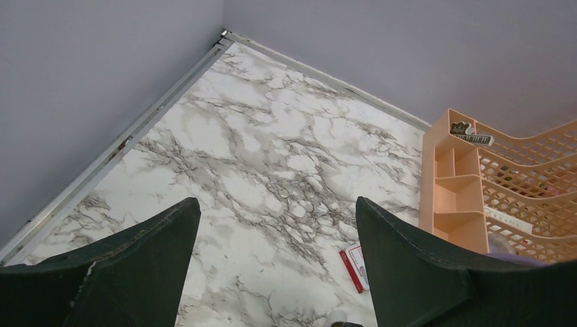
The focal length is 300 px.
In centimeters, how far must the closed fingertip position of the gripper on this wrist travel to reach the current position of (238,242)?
31.4

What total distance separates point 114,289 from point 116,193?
1.360 feet

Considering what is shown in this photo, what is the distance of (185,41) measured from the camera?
1.998ft

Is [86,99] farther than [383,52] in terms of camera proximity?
No

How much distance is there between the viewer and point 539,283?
44 mm

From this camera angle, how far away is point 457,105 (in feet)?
2.190

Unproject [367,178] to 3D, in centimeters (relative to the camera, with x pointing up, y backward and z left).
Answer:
(-2.1, -57.4, -14.8)

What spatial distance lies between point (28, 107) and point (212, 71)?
34.2 cm

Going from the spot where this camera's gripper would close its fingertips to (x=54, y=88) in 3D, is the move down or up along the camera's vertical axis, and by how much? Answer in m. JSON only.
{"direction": "up", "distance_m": 0.117}

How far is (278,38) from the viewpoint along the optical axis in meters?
0.708

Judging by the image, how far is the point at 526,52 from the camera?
0.540 m

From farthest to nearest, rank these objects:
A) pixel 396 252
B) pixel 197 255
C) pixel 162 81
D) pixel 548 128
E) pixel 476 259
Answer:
pixel 548 128 → pixel 162 81 → pixel 197 255 → pixel 396 252 → pixel 476 259

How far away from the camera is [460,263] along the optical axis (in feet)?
0.224

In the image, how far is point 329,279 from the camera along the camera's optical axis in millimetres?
445

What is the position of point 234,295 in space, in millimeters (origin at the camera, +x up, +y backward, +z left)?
(-174, -398, 77)

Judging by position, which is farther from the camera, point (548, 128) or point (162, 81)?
point (548, 128)

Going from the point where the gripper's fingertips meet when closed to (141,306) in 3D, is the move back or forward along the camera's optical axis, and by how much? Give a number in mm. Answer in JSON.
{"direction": "back", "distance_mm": 60}

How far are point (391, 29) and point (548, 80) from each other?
31.3 cm

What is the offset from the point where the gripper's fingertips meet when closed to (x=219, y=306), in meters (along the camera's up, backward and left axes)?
(-0.165, -0.238, 0.087)

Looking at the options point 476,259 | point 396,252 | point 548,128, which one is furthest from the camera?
point 548,128

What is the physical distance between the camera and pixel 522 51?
541 millimetres

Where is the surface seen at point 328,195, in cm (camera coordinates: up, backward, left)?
(-5.1, -52.7, -6.7)

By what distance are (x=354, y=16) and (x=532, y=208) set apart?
0.514 m

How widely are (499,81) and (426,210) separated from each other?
1.031ft

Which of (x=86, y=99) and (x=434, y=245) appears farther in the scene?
(x=86, y=99)

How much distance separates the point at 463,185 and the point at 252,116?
0.426 m

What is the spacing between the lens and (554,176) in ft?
1.902
